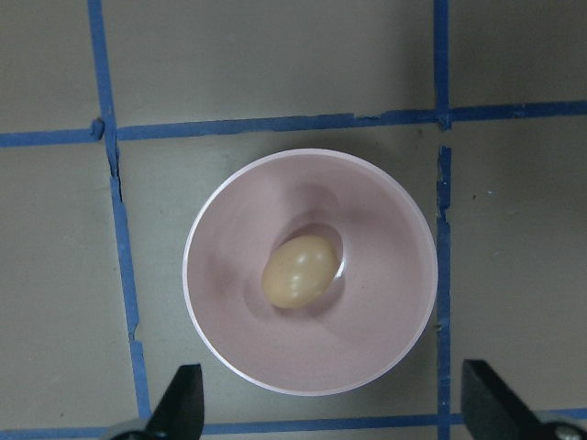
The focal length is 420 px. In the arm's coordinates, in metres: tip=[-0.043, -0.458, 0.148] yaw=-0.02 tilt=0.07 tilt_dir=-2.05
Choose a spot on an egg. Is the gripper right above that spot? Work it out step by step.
Egg: at (300, 269)
Spot straight below the gripper: (320, 277)
Error right in the image: about -0.013 m
Error up in the image: about 0.006 m
Image right, in the arm's axes = (cos(yaw), sin(yaw)) = (cos(-0.02), sin(-0.02)) = (1.000, -0.020)
Image up, in the arm's axes = (-sin(yaw), cos(yaw)) = (0.020, 1.000)
Move = error right * image right + error up * image up = -0.013 * (1.000, -0.020) + 0.006 * (0.020, 1.000) = (-0.013, 0.006) m
Goal = tip + move = (-0.043, -0.458) + (-0.013, 0.006) = (-0.056, -0.452) m
Distance to move = sqrt((-0.013)^2 + 0.006^2) = 0.014 m
Lined up (within 0.02 m)? 0.014 < 0.02, so yes
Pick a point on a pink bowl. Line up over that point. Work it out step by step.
Pink bowl: at (335, 344)
Spot straight below the gripper: (320, 277)
Error right in the image: about 0.010 m
Error up in the image: about -0.052 m
Image right, in the arm's axes = (cos(yaw), sin(yaw)) = (cos(-0.02), sin(-0.02)) = (1.000, -0.020)
Image up, in the arm's axes = (-sin(yaw), cos(yaw)) = (0.020, 1.000)
Move = error right * image right + error up * image up = 0.010 * (1.000, -0.020) + (-0.052) * (0.020, 1.000) = (0.009, -0.052) m
Goal = tip + move = (-0.043, -0.458) + (0.009, -0.052) = (-0.034, -0.510) m
Distance to move = sqrt(0.009^2 + (-0.052)^2) = 0.053 m
Lined up before moving (within 0.02 m)? 0.053 >= 0.02, so no
